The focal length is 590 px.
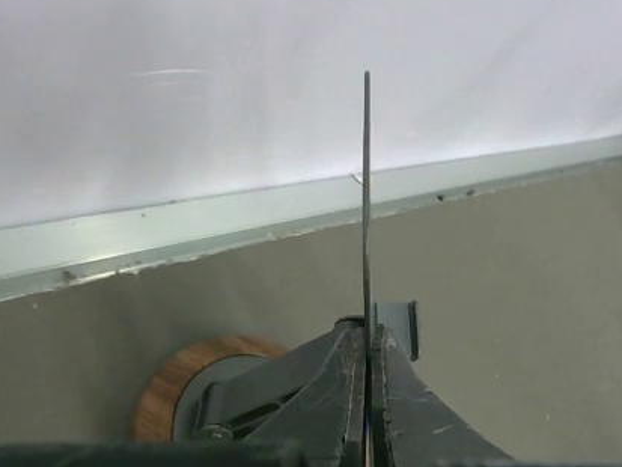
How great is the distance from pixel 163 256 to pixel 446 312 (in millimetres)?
155

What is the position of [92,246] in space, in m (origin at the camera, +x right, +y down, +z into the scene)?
(-0.087, 0.005, 0.244)

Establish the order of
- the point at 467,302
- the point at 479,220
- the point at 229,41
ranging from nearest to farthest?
the point at 229,41, the point at 467,302, the point at 479,220

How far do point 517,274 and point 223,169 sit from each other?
0.665 feet

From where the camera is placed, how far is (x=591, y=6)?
30.1 centimetres

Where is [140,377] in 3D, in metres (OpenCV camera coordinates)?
(-0.063, 0.054, 0.223)

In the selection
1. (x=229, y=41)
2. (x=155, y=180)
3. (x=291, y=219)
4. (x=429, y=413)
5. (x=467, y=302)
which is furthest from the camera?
(x=467, y=302)

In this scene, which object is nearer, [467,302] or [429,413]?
[429,413]

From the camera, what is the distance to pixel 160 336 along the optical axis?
0.234 metres

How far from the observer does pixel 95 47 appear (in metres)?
0.180

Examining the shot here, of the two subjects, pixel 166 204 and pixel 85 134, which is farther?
pixel 166 204

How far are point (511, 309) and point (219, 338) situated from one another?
191 mm

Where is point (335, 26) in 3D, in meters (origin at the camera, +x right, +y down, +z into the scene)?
(0.009, -0.076, 0.221)

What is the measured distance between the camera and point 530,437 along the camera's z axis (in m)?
0.302

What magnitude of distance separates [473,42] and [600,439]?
0.238m

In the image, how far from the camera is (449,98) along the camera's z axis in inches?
12.70

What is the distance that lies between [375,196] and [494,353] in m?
0.114

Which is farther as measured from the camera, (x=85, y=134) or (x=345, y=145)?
(x=345, y=145)

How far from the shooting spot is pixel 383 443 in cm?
7.7

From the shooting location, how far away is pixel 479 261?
357 mm

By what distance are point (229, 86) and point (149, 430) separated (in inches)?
4.99

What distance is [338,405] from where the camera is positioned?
0.302ft

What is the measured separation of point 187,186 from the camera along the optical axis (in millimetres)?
274
